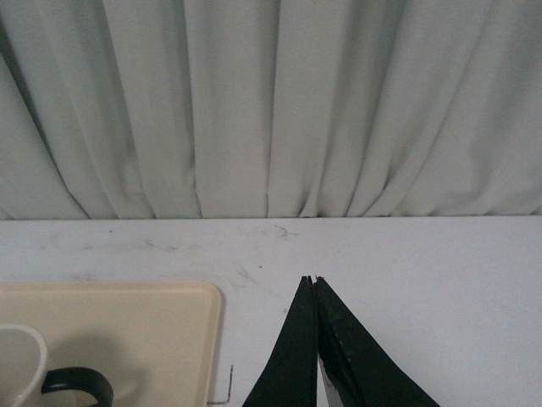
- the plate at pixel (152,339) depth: 353 millimeters
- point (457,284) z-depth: 422 millimeters
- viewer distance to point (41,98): 399 millimeters
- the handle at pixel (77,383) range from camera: 238 millimeters
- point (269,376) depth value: 62 millimeters
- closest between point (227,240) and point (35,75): point (35,75)
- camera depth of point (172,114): 409 millimeters
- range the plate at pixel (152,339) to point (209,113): 264 millimeters
